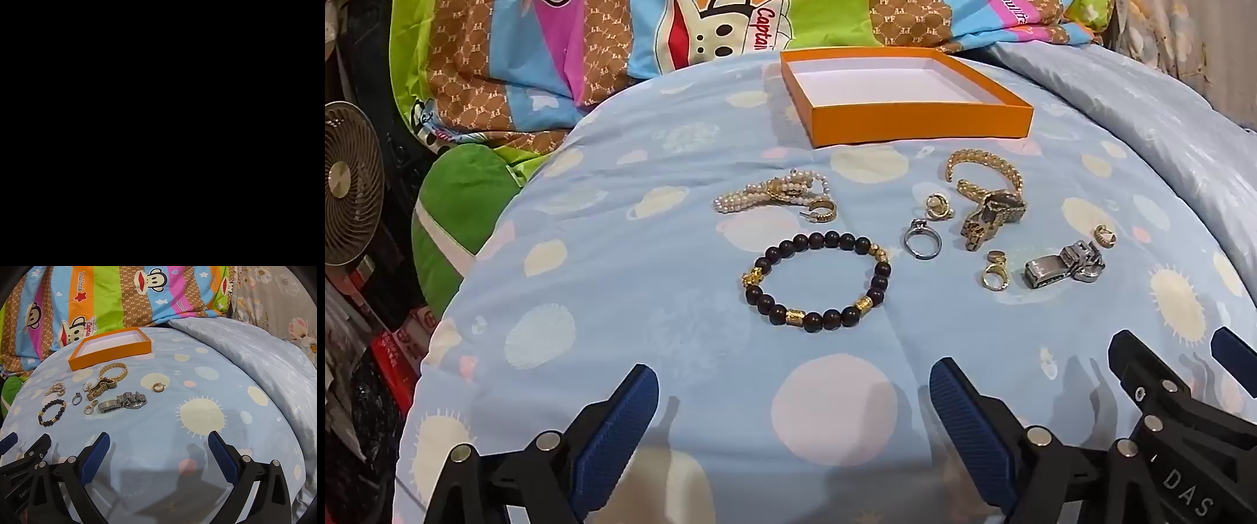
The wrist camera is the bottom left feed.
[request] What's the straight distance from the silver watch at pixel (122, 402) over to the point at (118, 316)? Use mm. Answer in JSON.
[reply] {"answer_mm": 530}
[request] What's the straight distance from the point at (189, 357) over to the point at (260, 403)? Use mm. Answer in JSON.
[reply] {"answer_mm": 185}
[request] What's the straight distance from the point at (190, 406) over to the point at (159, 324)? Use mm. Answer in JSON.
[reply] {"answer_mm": 516}
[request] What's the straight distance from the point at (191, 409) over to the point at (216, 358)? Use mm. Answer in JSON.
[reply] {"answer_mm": 189}
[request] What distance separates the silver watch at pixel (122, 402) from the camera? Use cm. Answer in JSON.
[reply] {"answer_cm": 16.1}
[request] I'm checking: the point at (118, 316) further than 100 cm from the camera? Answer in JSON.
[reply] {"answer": false}
